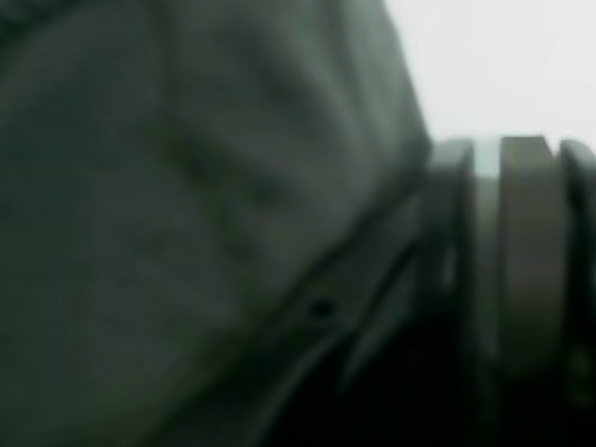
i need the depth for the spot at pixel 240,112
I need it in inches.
5.6 inches
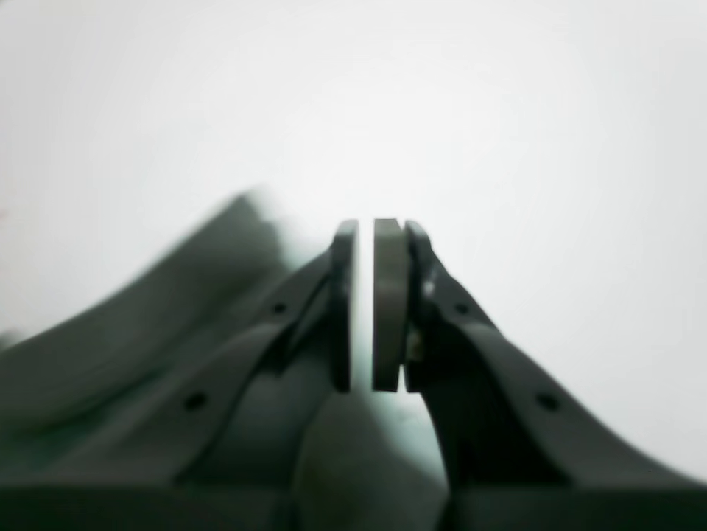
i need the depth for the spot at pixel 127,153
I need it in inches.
9.8 inches
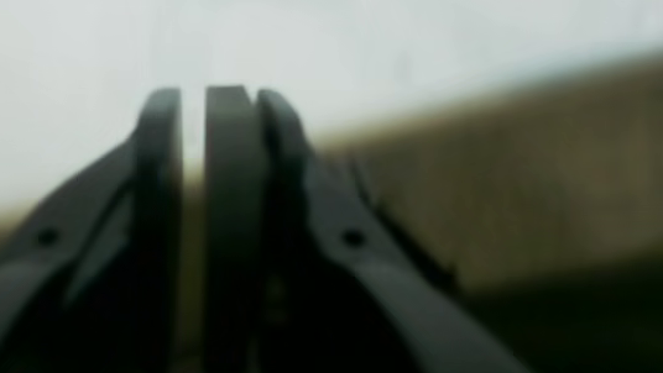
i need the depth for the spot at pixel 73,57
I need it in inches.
6.5 inches
